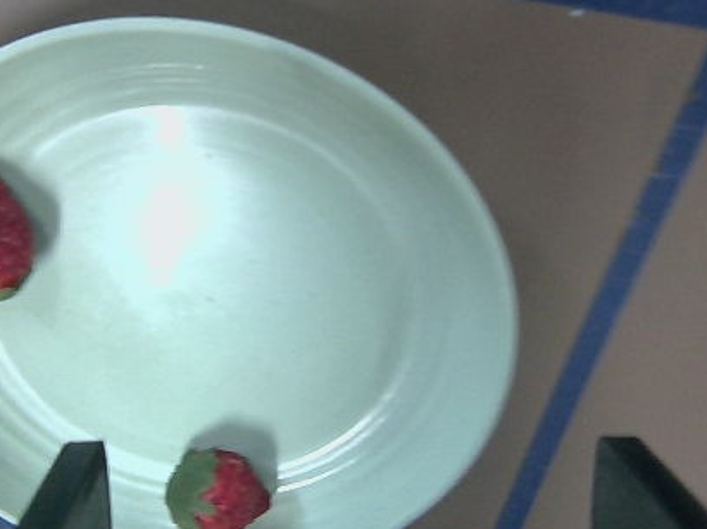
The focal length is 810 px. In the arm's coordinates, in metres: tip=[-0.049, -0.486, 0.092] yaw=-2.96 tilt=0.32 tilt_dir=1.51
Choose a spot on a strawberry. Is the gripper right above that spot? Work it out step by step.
Strawberry: pixel (214, 490)
Where the gripper would land: (360, 242)
Gap right in the picture ≈ -0.046 m
Gap up in the picture ≈ -0.085 m
Picture right, in the arm's axes = (cos(yaw), sin(yaw)) = (cos(-2.96), sin(-2.96)) = (-0.984, -0.181)
Picture up, in the arm's axes = (-sin(yaw), cos(yaw)) = (0.181, -0.984)
Move = gap right * picture right + gap up * picture up = -0.046 * (-0.984, -0.181) + (-0.085) * (0.181, -0.984) = (0.030, 0.092) m
New position = tip + move = (-0.049, -0.486) + (0.030, 0.092) = (-0.019, -0.394) m
Length of the move = sqrt(0.030^2 + 0.092^2) = 0.097 m
Lined up (within 0.02 m)? 0.097 >= 0.02, so no
